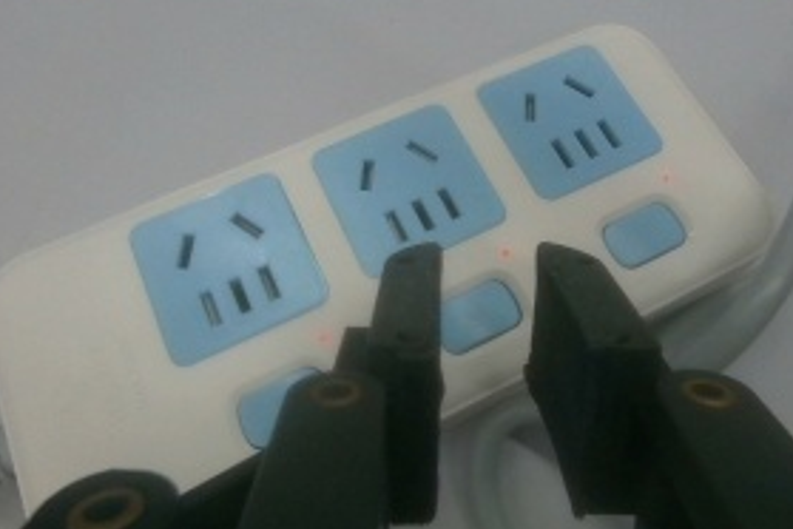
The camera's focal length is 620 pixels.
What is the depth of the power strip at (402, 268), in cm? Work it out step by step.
Real span ≈ 16.3 cm
Edges: (6, 428), (723, 139)
Span in pixels = √((723 - 6)² + (428 - 139)²) = 773 px
Depth = focal length · real span / span in pixels = 620 · 16.3 / 773 = 13.1 cm
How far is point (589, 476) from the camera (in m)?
0.07
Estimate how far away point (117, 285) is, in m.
0.13
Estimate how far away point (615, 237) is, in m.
0.13
